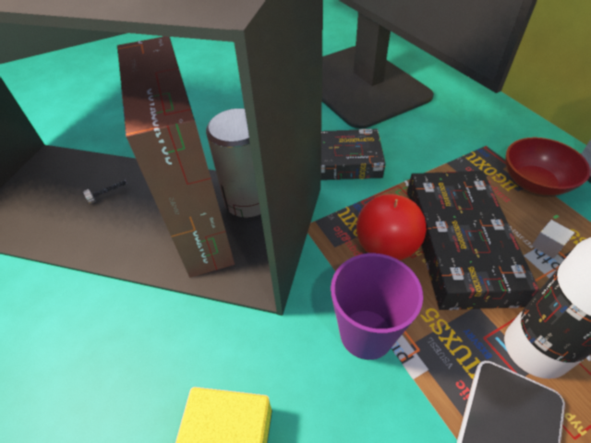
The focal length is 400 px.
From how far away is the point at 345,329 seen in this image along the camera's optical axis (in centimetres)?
34.9

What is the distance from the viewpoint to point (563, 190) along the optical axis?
485 mm

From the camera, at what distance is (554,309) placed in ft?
1.04

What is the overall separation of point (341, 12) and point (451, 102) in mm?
400

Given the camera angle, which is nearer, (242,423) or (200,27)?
(200,27)

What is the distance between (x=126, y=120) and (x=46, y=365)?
0.878 feet

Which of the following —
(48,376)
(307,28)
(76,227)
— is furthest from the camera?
(76,227)

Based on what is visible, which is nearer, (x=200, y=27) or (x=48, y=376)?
(x=200, y=27)

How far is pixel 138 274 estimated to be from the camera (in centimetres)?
45.9

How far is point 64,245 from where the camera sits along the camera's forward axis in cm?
49.2

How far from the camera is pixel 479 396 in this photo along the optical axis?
14.09 inches

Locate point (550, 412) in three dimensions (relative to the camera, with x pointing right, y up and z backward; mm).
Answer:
(222, -166, -347)

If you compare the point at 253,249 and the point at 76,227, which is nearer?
the point at 253,249

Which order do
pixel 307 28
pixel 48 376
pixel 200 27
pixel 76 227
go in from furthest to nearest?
pixel 76 227 > pixel 48 376 > pixel 307 28 > pixel 200 27

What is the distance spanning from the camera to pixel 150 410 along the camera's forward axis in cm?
36.9

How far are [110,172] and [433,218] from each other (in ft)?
1.47

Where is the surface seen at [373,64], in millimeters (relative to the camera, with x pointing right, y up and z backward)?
(129, 260, -659)

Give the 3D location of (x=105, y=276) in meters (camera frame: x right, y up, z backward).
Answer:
(-0.221, -0.064, -0.464)

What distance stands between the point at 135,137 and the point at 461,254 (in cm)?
33.6

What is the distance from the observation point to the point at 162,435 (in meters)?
0.35

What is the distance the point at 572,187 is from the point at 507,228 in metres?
0.12

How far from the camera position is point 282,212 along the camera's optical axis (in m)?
0.34

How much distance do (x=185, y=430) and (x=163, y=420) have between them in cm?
5.3
